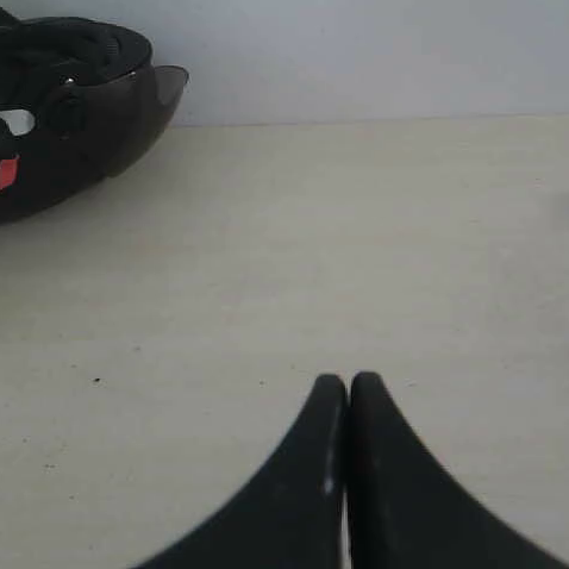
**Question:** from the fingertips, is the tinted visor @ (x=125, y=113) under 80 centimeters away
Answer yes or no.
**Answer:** yes

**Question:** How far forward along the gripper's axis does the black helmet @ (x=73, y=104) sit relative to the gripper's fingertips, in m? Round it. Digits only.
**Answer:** 0.35

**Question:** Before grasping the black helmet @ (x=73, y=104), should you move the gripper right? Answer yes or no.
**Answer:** no

